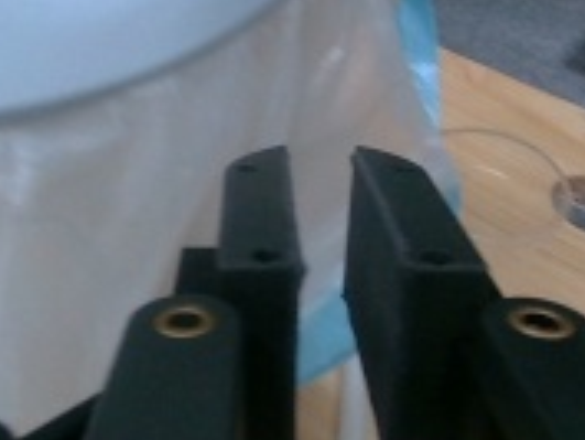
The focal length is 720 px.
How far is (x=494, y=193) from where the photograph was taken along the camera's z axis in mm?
443

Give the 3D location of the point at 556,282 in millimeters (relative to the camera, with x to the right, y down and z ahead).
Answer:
(142, 33, 400)

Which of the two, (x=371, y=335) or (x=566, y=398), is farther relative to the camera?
(x=371, y=335)

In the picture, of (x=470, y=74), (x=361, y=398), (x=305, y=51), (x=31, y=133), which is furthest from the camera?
(x=470, y=74)

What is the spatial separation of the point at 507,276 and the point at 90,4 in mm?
330

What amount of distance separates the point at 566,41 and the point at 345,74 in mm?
1642

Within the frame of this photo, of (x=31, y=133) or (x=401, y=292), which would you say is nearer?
(x=401, y=292)

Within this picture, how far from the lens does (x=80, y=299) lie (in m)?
0.130

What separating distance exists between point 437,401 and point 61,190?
0.067 m

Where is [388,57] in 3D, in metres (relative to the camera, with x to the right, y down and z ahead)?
(0.024, -0.041, 0.182)

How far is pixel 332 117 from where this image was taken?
17.7 cm

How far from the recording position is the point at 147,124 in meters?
0.117

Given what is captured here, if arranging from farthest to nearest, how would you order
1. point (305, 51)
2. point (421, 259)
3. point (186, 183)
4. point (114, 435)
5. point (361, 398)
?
point (361, 398) > point (305, 51) > point (186, 183) > point (421, 259) > point (114, 435)

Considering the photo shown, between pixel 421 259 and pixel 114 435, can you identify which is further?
pixel 421 259

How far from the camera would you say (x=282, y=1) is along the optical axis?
131 millimetres

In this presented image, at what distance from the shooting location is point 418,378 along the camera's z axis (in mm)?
81

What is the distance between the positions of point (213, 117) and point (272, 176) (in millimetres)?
34

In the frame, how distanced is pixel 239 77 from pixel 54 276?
48 mm

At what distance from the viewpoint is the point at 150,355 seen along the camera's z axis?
67 millimetres

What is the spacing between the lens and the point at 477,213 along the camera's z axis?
0.430m

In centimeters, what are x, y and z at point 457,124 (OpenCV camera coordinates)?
(11.0, -6.5, 48.8)

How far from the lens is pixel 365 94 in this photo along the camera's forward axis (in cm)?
18.2
